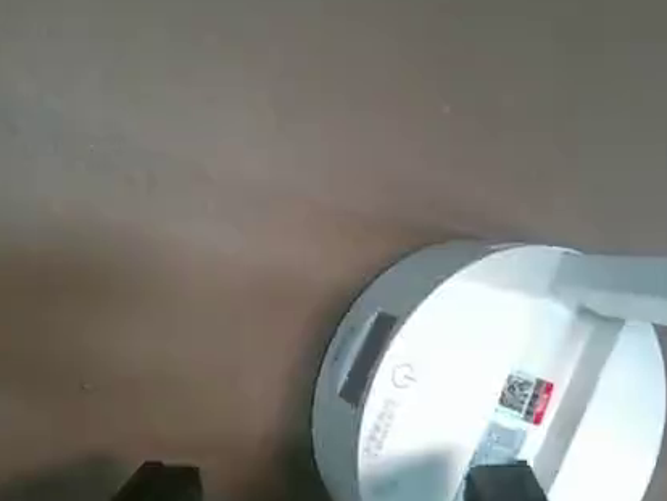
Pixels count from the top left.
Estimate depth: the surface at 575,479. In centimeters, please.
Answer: 19.3
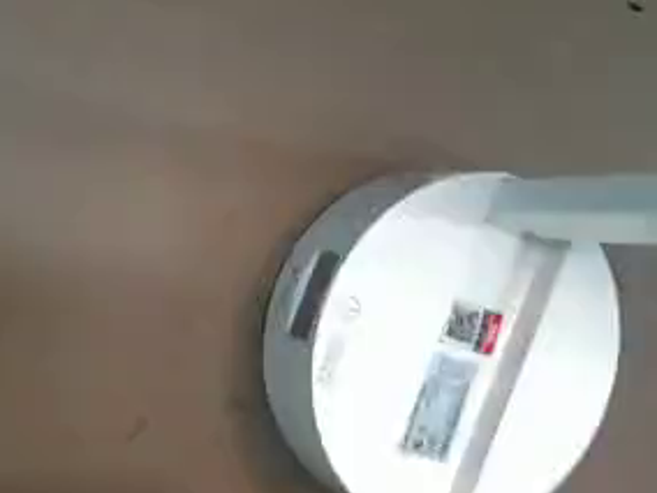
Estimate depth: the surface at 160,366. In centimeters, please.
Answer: 27.0
